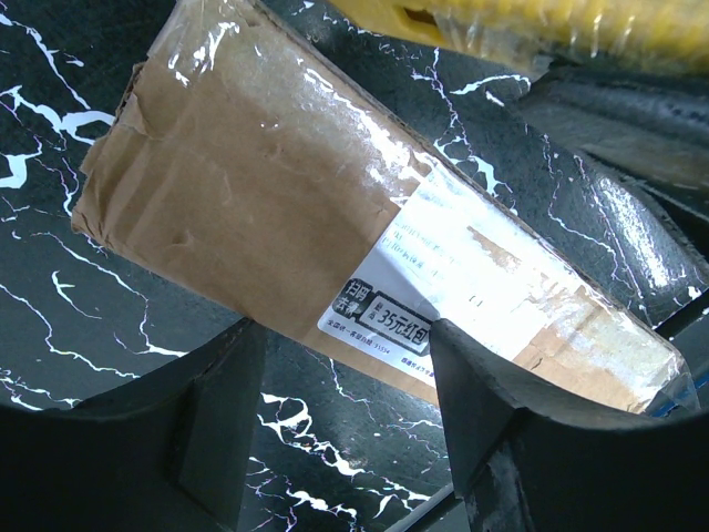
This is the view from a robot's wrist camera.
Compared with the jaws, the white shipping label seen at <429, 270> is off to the right.
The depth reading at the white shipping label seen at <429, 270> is 13.4 centimetres.
